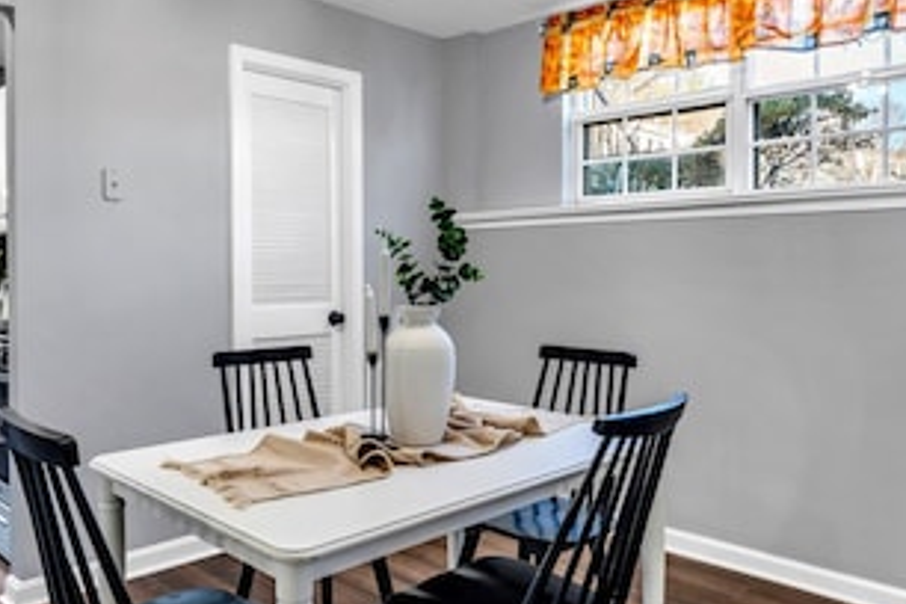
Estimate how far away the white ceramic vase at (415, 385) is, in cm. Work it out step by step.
Endpoints: (419, 304), (419, 447)
Actual size: about 35.5 cm
Apparent size = 447 - 304 = 143 px
Focal length: about 790 px
Depth = focal length * actual size / apparent size = 790 * 35.5 / 143 = 196.1 cm
